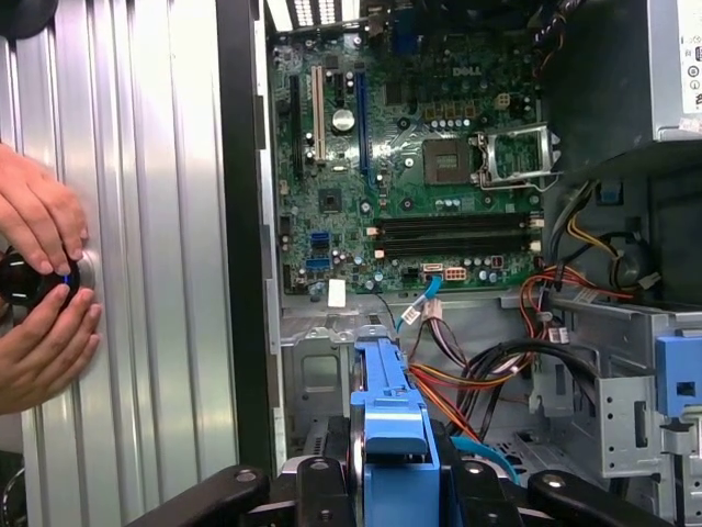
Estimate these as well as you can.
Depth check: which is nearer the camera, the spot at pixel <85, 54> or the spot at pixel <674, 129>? spot at pixel <674, 129>
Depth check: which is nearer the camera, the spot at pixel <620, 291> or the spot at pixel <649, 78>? spot at pixel <649, 78>
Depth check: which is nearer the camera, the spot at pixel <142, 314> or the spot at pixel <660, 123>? spot at pixel <660, 123>
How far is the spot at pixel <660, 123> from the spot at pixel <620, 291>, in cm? 17.4
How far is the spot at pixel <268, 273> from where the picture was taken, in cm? 25.4
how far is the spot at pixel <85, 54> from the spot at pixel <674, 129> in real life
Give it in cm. 50.1
